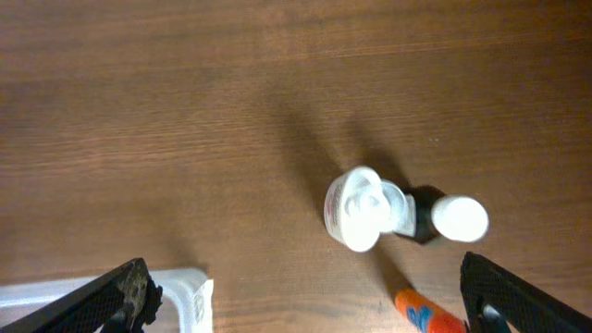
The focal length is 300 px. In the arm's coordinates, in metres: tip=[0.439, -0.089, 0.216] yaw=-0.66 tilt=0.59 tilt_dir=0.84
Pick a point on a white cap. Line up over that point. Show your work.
White cap: at (459, 214)
Spot straight below the gripper: (284, 233)
Offset right in the image ≈ 0.120 m
Offset up in the image ≈ 0.021 m
Image right, in the arm's axes = (cos(yaw), sin(yaw)) = (cos(-0.66), sin(-0.66)) = (0.790, -0.613)
Image up, in the arm's axes = (-sin(yaw), cos(yaw)) = (0.613, 0.790)
Move = offset right * image right + offset up * image up = 0.120 * (0.790, -0.613) + 0.021 * (0.613, 0.790) = (0.108, -0.057) m
Goal = tip + move = (0.439, -0.089) + (0.108, -0.057) = (0.547, -0.146) m
Distance to move = sqrt(0.108^2 + (-0.057)^2) = 0.122 m
Lined up before the move (within 0.02 m)? 0.122 >= 0.02, so no
